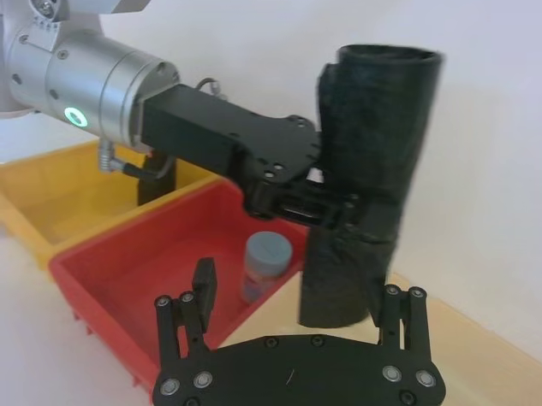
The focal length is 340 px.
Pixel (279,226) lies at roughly 43.0 centimeters from the camera.
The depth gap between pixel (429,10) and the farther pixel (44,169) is 15.1 centimeters.
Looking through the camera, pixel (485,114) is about 27.4 centimeters away.
